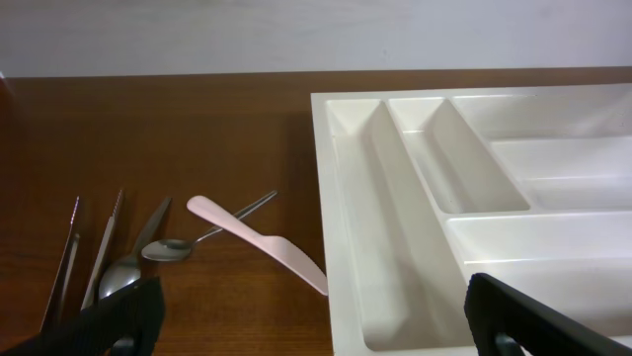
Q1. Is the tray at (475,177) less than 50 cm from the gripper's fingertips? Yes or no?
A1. yes

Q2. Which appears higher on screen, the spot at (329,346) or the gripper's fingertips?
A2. the gripper's fingertips

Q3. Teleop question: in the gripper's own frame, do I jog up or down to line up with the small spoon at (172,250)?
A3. down

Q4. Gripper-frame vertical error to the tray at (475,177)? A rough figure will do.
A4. down by 7 cm

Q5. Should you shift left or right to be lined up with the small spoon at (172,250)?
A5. left

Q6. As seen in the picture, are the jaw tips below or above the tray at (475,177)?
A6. below

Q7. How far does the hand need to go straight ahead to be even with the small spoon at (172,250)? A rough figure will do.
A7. 15 cm

